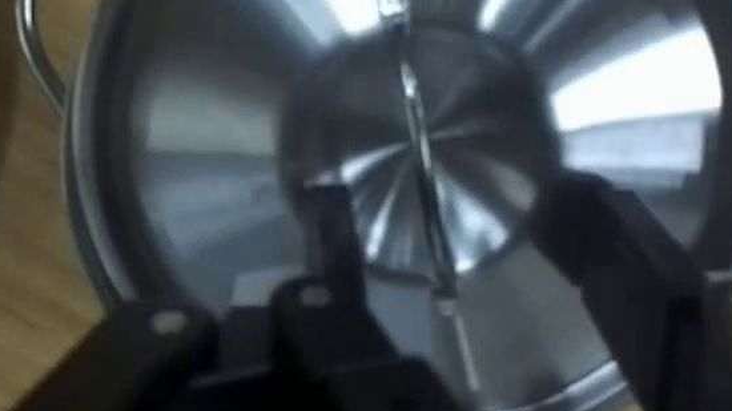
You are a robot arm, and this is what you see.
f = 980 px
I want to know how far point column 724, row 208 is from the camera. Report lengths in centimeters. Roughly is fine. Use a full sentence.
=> The camera is separated from point column 724, row 208 by 18 centimeters.
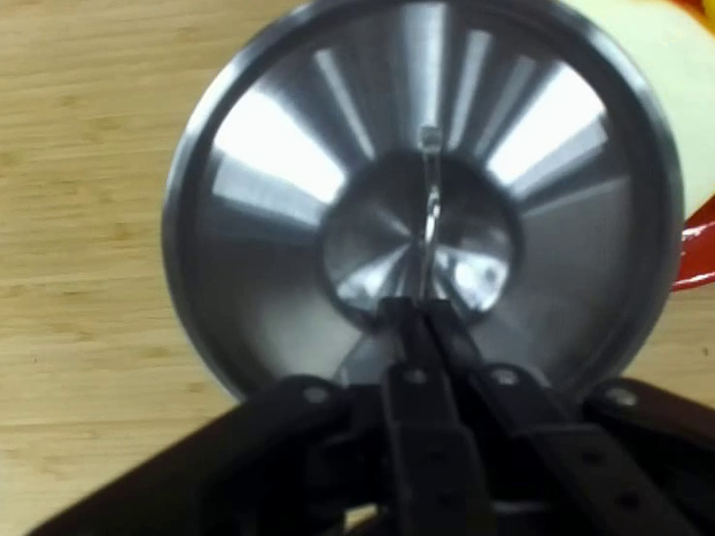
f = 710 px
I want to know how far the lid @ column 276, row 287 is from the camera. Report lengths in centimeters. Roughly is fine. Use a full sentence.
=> The camera is separated from the lid @ column 276, row 287 by 19 centimeters.
